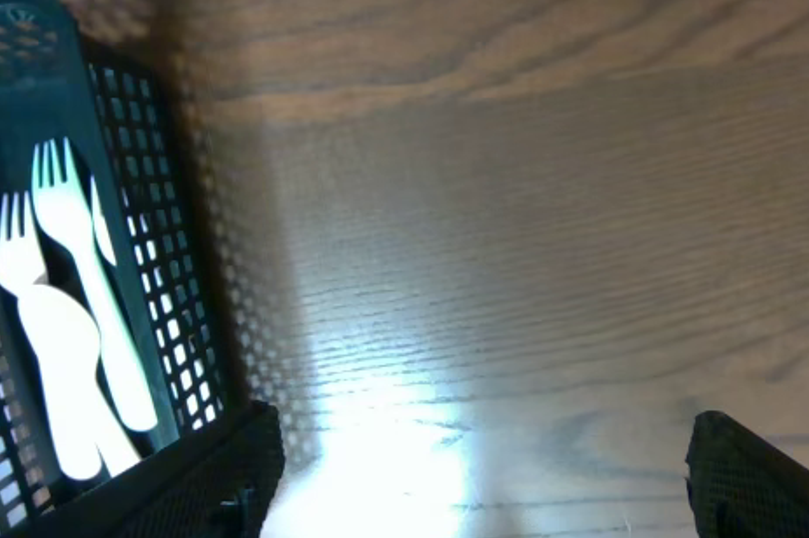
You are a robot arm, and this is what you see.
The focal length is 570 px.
Forward distance along the approach axis, fingertips to the black basket near <28, 86> (millimeters)? Answer: ~215 mm
Would the gripper have to move left or right to meet the white fork near <63, 217>? Answer: left
Tell me whether the black basket near <28, 86> is left or right of the end effector. Answer: left
To center the gripper on the white handle near <123, 365>, go left or right? Answer: left
How far is the white handle near <123, 365> in front of your fingers, counting only the direction they point (millimeters)? Answer: ~171 mm
Given the gripper's current pointing direction, how far ahead of the fingertips is the white fork near <63, 217> (millimeters)? Answer: ~189 mm
